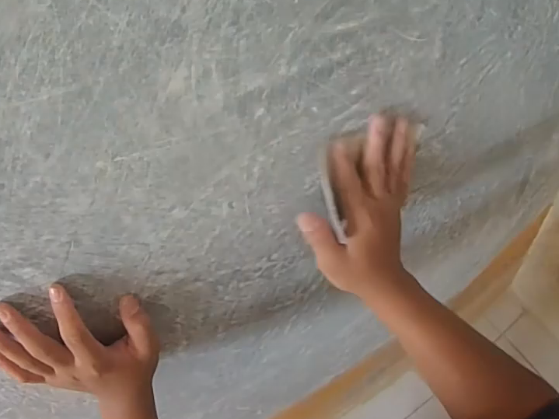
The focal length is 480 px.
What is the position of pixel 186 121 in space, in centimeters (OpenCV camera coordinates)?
(-5.7, -5.4, 28.8)

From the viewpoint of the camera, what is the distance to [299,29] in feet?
0.945

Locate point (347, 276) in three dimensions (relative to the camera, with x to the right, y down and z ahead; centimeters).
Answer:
(6.3, 6.2, 43.7)

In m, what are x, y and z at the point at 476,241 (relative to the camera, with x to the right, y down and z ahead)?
(0.382, 0.068, 0.872)

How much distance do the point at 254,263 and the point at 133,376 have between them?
6.10 inches

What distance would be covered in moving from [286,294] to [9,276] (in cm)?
32.5

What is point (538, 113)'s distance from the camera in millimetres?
625

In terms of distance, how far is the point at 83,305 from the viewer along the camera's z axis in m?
0.355

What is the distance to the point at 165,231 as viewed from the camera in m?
0.348

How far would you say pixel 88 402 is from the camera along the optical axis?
0.477m

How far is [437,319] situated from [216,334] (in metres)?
0.238

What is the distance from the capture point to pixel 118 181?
0.947ft

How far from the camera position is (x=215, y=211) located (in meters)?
0.365

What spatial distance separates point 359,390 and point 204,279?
106.6cm

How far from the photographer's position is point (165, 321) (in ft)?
1.412

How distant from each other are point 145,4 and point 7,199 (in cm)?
13.8

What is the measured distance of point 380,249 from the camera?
0.441 metres
